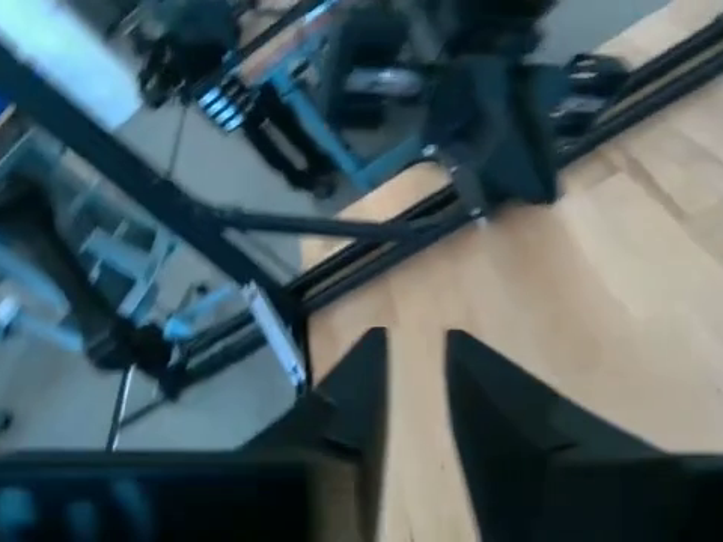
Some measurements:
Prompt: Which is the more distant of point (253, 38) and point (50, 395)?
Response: point (50, 395)

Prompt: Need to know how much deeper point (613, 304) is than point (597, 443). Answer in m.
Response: about 0.43 m

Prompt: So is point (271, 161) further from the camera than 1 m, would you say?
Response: yes

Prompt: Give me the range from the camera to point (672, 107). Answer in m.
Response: about 0.58 m

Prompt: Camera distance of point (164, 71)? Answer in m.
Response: about 1.70 m

